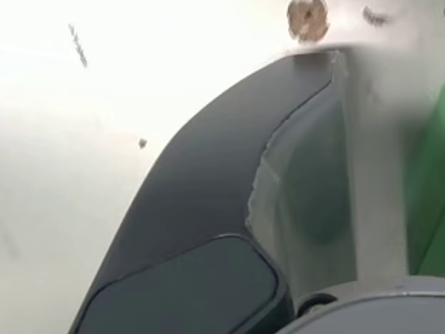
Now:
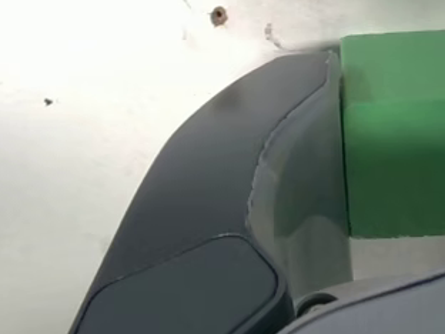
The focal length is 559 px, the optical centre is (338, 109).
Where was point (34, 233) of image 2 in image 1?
hidden
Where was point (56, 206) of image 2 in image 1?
hidden
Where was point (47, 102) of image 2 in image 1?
[142, 143]
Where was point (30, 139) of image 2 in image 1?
[122, 176]
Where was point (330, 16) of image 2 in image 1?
[432, 74]
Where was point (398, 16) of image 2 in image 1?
out of view
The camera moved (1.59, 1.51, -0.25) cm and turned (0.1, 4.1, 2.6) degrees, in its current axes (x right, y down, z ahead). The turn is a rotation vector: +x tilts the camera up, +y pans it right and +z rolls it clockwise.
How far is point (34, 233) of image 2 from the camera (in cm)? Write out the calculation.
In image 1: hidden, so can't triangulate
Depth by eye ≈ 18.6 cm
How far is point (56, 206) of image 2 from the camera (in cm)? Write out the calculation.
In image 1: hidden, so can't triangulate
Depth by eye ≈ 18.1 cm
